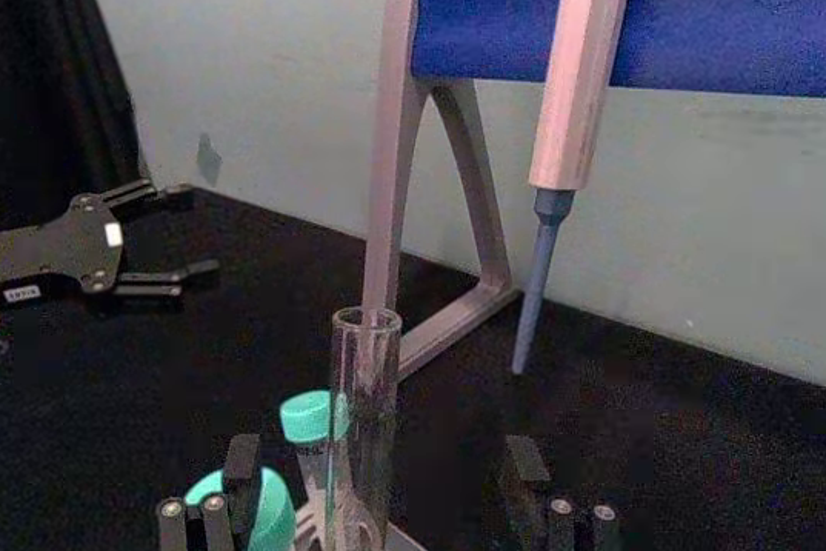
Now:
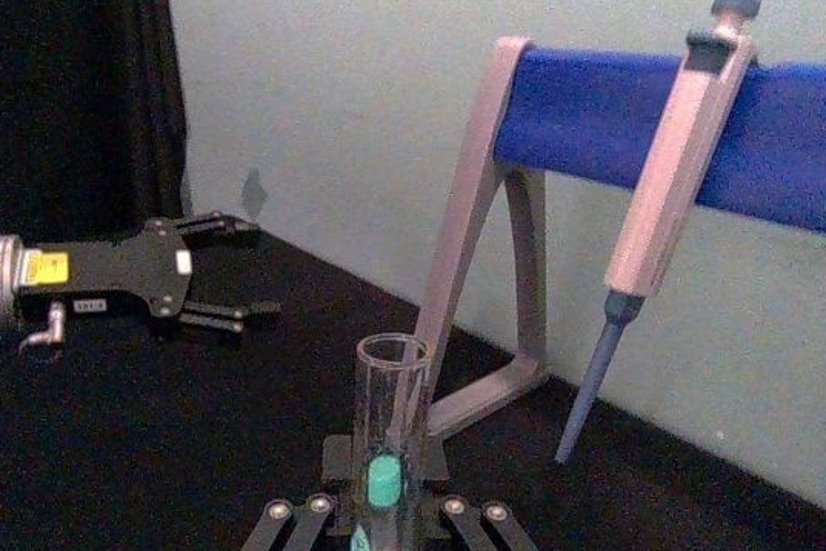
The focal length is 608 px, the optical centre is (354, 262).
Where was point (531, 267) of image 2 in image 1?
[477, 184]
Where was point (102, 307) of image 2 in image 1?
[35, 292]
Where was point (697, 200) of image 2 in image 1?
[612, 81]
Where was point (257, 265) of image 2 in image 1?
[219, 230]
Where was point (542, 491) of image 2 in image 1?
[513, 405]
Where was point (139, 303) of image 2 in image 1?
[71, 283]
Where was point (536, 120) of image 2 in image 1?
[446, 26]
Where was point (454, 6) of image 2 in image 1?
out of view
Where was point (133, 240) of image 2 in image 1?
[59, 221]
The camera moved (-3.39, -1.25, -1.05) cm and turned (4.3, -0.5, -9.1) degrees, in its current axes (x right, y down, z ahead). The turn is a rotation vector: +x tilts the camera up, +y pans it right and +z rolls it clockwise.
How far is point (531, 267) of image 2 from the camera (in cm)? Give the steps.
Match in image 1: (477, 184)
Lens distortion: small
Without the rotation = (477, 184) rotated by (-4.3, 0.5, 9.1) degrees = (489, 250)
Shift in x = 489 − 531 = -42 px
Pixels from centre = 489 − 354 = 135 px
Depth = (focal length × move right − pixels from centre × move ahead) / shift = (608 × (-3.39) − 135 × (-1.05)) / (-42) = (-2061.12 − (-141.75)) / (-42) = -1919.37 / (-42) = 45.7 cm
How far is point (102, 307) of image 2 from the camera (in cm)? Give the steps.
Match in image 1: (35, 292)
Lens distortion: small
Without the rotation = (35, 292) rotated by (-4.3, 0.5, 9.1) degrees = (36, 287)
Shift in x = 36 − 102 = -66 px
Pixels from centre = 36 − 354 = -318 px
Depth = (focal length × move right − pixels from centre × move ahead) / shift = (608 × (-3.39) − (-318) × (-1.05)) / (-66) = (-2061.12 − 333.9) / (-66) = -2395.02 / (-66) = 36.3 cm
